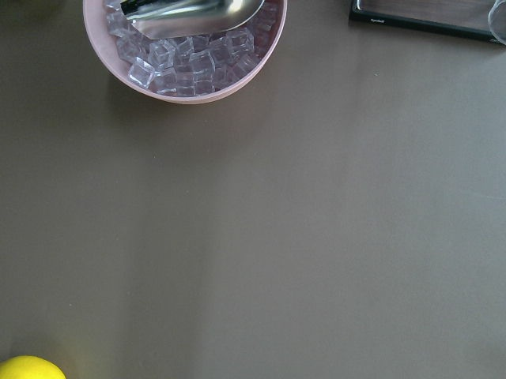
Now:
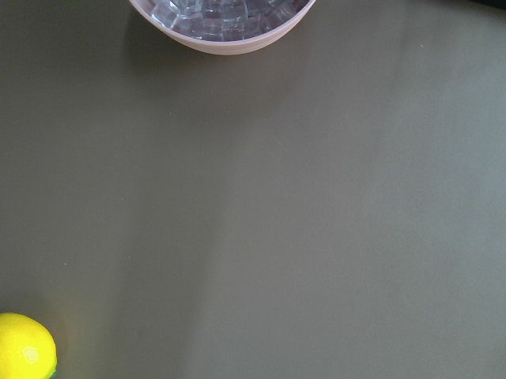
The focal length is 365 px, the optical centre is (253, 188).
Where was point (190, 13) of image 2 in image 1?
[163, 69]
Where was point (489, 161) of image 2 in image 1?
[447, 173]
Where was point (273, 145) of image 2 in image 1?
[251, 177]
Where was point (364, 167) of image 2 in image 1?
[335, 189]
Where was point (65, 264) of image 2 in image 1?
[70, 304]
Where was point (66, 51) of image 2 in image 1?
[55, 109]
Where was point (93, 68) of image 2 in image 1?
[81, 122]
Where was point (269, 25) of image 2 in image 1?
[234, 75]
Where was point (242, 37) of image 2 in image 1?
[212, 87]
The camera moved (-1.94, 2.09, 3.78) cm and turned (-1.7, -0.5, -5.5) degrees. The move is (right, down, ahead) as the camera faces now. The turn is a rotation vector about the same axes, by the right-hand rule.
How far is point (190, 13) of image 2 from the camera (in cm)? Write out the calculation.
In image 1: (163, 69)
Lens distortion: small
With the camera's turn undone = (163, 69) rotated by (1.7, 0.5, 5.5) degrees = (178, 49)
Parallax in y = 49 - 13 = 36 px
Pixels from centre = 49 - 188 = -139 px
Depth = (focal length * move down - pixels from centre * move ahead) / parallax = (365 * 2.09 - (-139) * 3.78) / 36 = (762.85 - (-525.42)) / 36 = 1288.27 / 36 = 35.8 cm
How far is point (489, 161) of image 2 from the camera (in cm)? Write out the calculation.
In image 1: (447, 173)
Lens distortion: small
With the camera's turn undone = (447, 173) rotated by (1.7, 0.5, 5.5) degrees = (452, 181)
Parallax in x = 452 - 489 = -37 px
Pixels from centre = 452 - 253 = 199 px
Depth = (focal length * move right - pixels from centre * move ahead) / parallax = (365 * (-1.94) - 199 * 3.78) / (-37) = (-708.1 - 752.22) / (-37) = -1460.32 / (-37) = 39.5 cm
